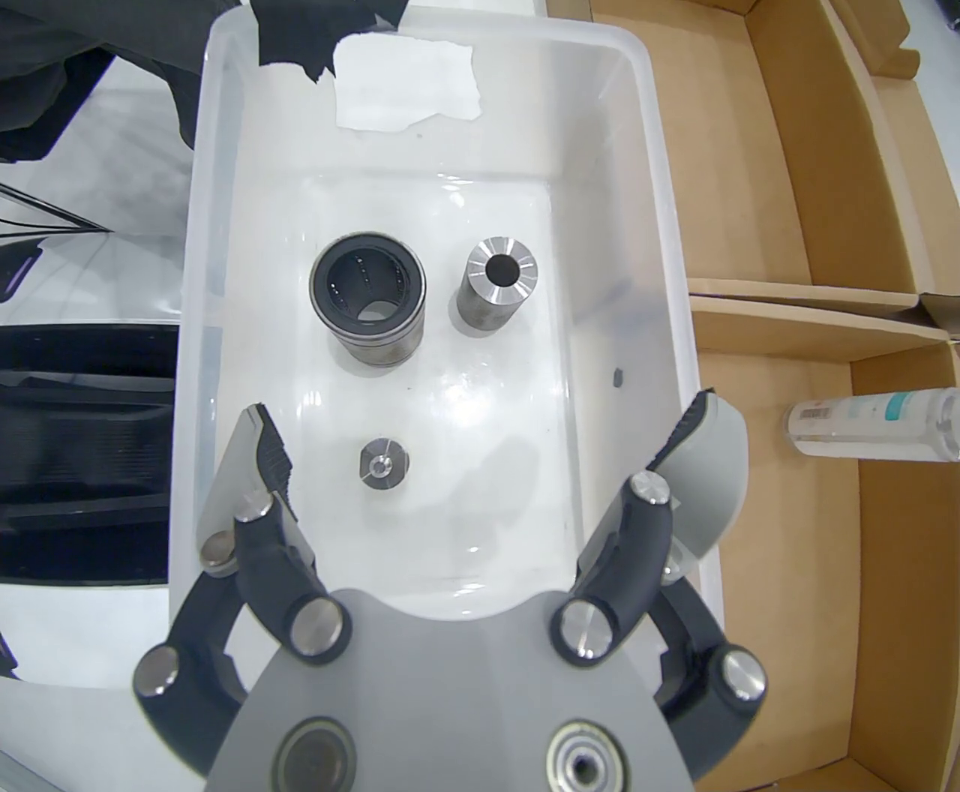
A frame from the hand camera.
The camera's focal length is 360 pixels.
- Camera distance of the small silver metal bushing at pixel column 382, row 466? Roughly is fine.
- 17 centimeters
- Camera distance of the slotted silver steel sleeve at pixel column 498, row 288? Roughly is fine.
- 19 centimeters
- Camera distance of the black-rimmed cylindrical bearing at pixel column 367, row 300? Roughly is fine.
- 22 centimeters
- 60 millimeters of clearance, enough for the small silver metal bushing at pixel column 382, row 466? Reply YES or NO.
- YES
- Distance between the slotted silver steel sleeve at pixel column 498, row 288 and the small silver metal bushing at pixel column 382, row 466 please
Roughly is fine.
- 11 centimeters
